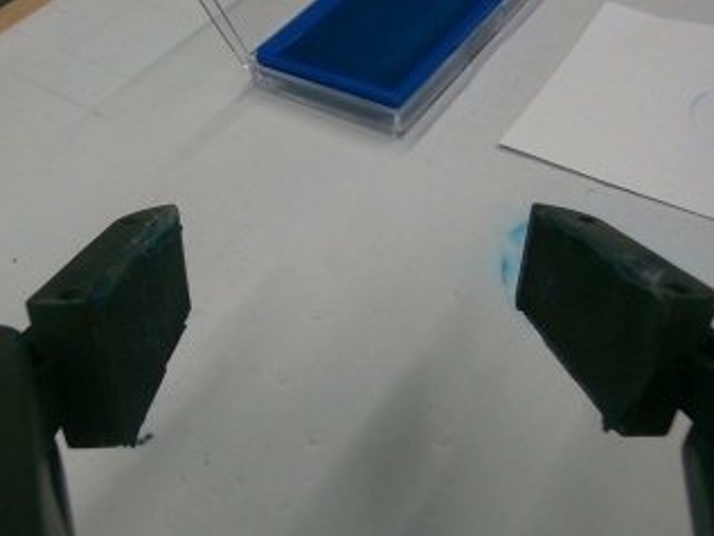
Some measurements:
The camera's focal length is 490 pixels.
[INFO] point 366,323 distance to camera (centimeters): 15.9
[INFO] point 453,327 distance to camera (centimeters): 15.4
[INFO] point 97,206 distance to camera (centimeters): 20.9
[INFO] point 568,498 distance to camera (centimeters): 12.4
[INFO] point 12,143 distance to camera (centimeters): 24.6
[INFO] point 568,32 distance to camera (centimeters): 23.1
